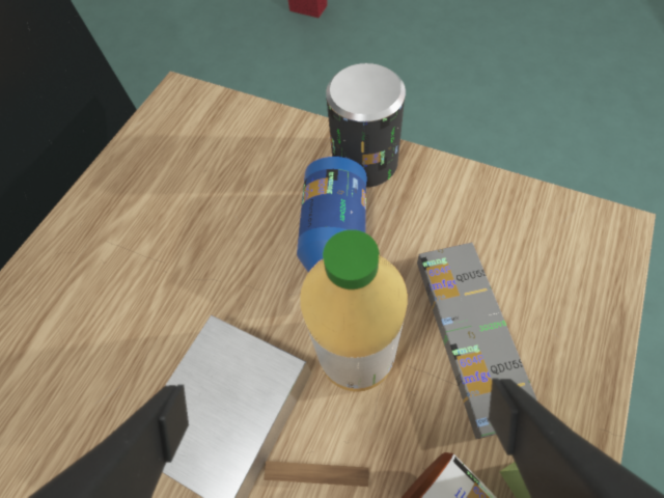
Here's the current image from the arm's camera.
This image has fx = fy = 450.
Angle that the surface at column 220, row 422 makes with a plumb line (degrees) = 90
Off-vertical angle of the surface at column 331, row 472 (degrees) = 90
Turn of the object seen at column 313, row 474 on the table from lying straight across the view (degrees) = 4
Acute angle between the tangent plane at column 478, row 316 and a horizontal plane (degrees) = 0
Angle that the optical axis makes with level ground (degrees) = 62
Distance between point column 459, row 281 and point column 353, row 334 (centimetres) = 18.2
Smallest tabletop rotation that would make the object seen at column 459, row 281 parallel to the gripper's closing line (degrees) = 79
